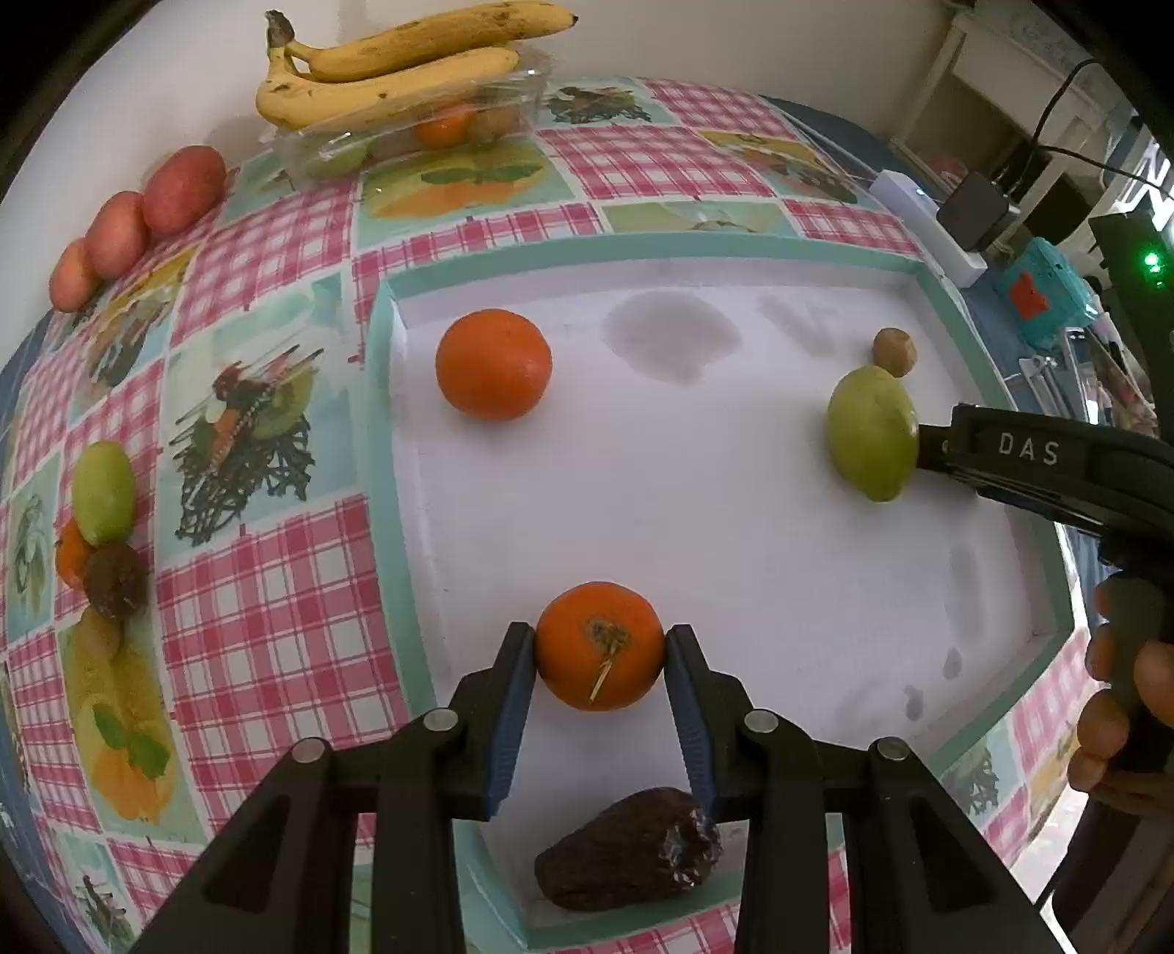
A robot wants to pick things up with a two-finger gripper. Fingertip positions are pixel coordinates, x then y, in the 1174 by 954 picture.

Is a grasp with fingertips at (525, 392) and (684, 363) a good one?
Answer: No

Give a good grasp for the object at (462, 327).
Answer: [[414, 404], [579, 368]]

